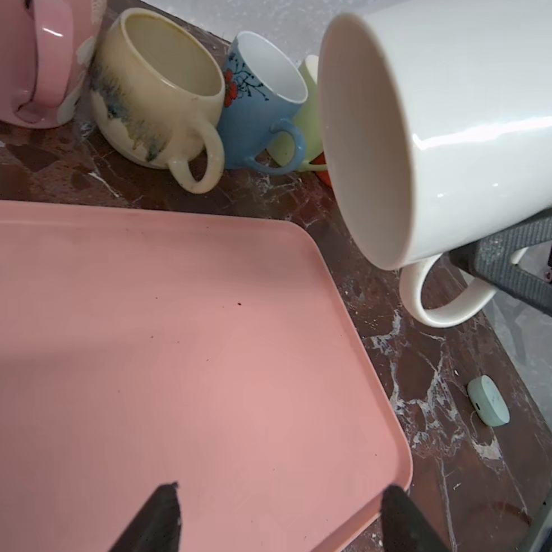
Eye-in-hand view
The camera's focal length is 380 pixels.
Suppose the blue mug at (266, 92) is dragged straight away from the white mug at (491, 87). Which way does it move in the camera's view, left or right? Answer: left
If someone who confuses left with right were asked to point at the object on the left here, which would they point at, the blue mug at (266, 92) or the white mug at (491, 87)? Answer: the white mug
